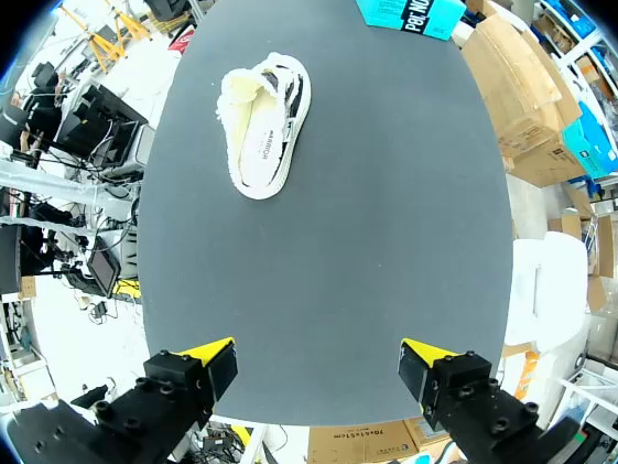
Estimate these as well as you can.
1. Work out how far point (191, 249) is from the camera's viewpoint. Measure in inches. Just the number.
13.1
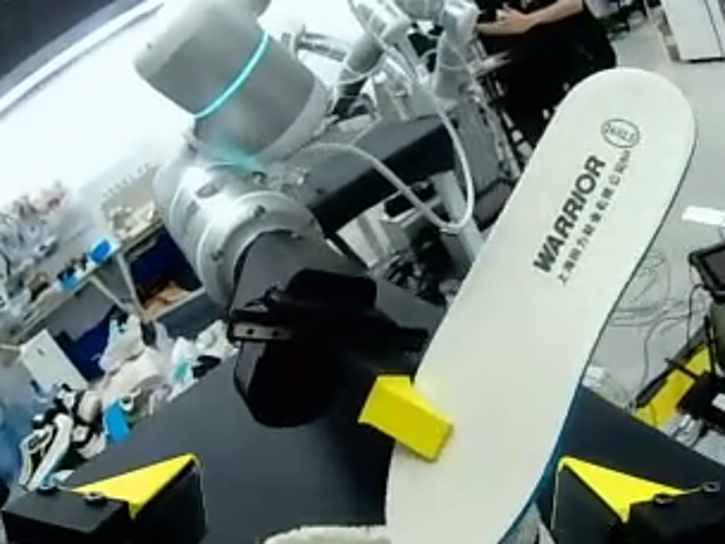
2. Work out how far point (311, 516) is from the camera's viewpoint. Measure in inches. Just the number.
15.0
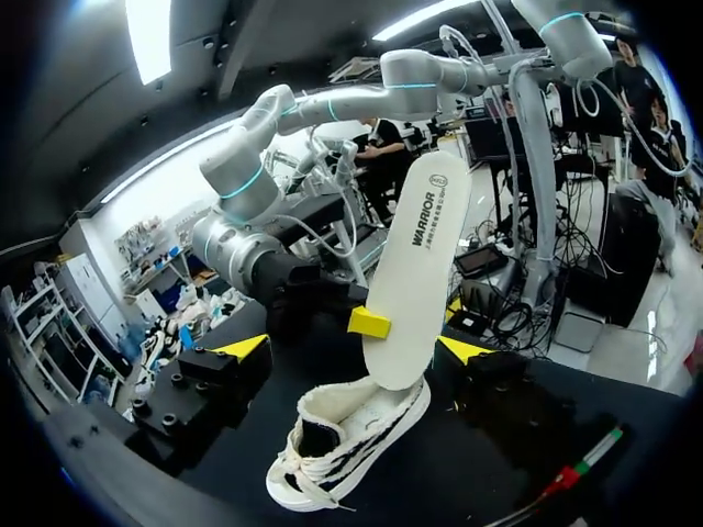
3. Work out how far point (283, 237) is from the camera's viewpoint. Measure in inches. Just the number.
50.3
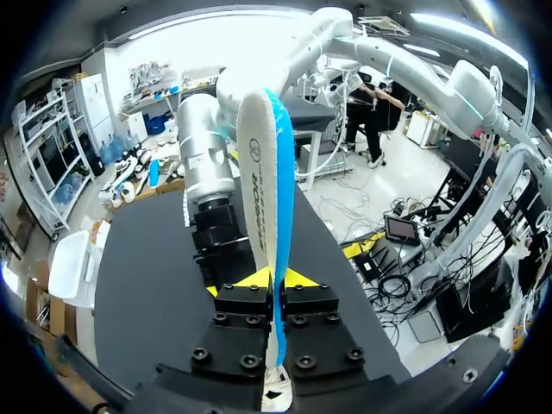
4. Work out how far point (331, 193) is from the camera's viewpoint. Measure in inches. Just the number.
67.1
